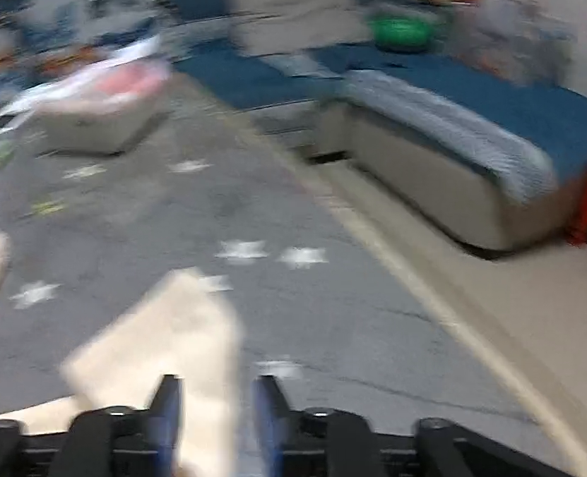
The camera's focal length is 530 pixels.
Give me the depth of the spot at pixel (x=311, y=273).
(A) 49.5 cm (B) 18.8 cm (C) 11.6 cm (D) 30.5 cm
(D) 30.5 cm
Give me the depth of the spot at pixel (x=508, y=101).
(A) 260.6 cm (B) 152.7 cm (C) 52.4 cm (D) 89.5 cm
(B) 152.7 cm
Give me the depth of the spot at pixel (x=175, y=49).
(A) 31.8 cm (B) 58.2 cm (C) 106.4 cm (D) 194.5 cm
(D) 194.5 cm
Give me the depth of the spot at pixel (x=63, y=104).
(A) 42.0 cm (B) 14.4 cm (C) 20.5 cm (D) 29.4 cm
(A) 42.0 cm
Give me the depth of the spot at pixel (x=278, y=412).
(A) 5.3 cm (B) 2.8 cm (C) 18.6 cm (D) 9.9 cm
(D) 9.9 cm
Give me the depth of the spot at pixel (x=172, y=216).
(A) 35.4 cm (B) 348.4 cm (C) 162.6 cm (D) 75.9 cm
(A) 35.4 cm
